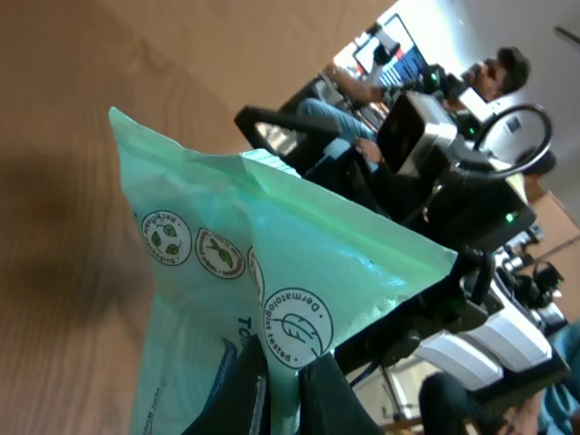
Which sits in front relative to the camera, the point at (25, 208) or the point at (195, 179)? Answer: the point at (195, 179)
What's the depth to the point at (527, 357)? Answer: 47.3 cm
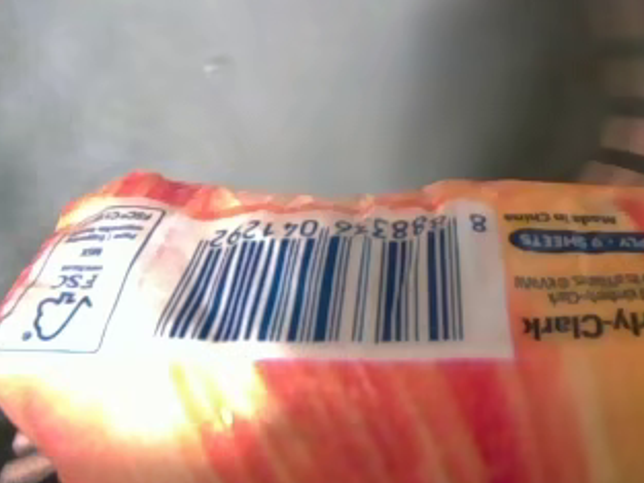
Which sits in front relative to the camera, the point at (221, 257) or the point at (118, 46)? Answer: the point at (221, 257)
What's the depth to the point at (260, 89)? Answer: 29.2 cm
